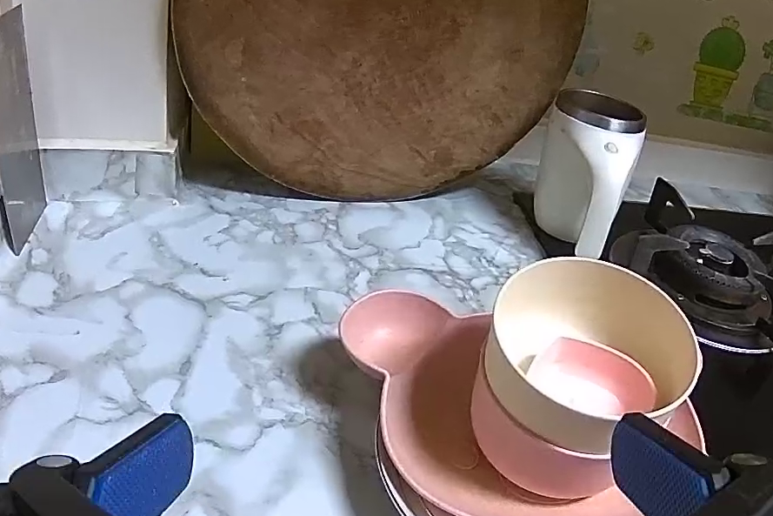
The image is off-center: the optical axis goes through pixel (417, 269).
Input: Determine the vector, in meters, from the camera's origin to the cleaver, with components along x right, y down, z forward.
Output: (-0.324, -0.120, 0.468)
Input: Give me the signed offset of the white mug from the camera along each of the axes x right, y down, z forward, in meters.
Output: (0.163, -0.076, 0.551)
